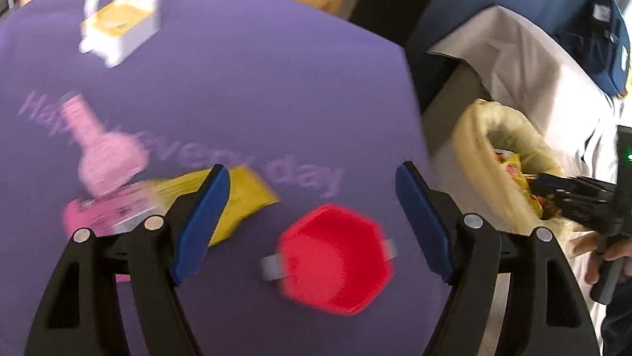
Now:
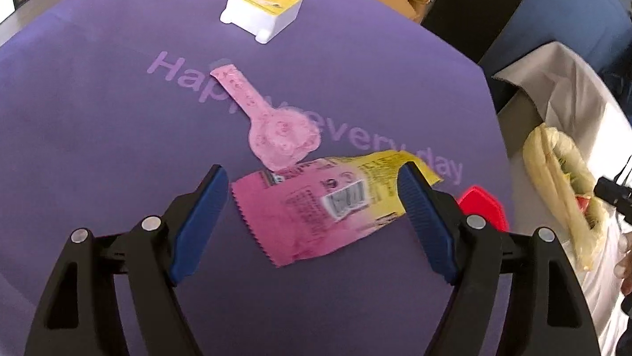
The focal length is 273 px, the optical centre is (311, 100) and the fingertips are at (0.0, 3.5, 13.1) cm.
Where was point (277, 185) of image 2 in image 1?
[84, 212]
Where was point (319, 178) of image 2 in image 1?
[116, 205]
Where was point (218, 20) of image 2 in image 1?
[78, 50]
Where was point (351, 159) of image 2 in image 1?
[166, 181]
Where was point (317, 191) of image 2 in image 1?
[109, 219]
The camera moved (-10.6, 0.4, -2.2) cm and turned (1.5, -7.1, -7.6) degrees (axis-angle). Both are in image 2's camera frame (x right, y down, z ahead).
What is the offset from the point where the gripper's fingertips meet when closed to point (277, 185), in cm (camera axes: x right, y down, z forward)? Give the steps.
Match in image 1: (84, 212)
Lens distortion: too large to triangulate
Estimated depth ≈ 14.5 cm
Right of the camera ≈ -1.9 cm
Down from the camera ≈ 4.7 cm
From the fingertips = (right, down, depth) − fingertips = (-1.9, 4.7, 14.5) − (0.0, 3.5, 13.1) = (-1.9, 1.2, 1.4) cm
Between the fingers? maybe
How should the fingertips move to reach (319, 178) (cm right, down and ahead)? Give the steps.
Match in image 1: (116, 205)
Lens distortion: too large to triangulate
Estimated depth ≈ 15.0 cm
Right of the camera = (x − centre x) × depth ÷ focal length = (319 − 311) × 15.0 ÷ 273 = 0.4 cm
Down from the camera = (y − centre y) × depth ÷ focal length = (178 − 100) × 15.0 ÷ 273 = 4.3 cm
From the fingertips = (right, down, depth) − fingertips = (0.4, 4.3, 15.0) − (0.0, 3.5, 13.1) = (0.4, 0.8, 1.9) cm
Between the fingers? no
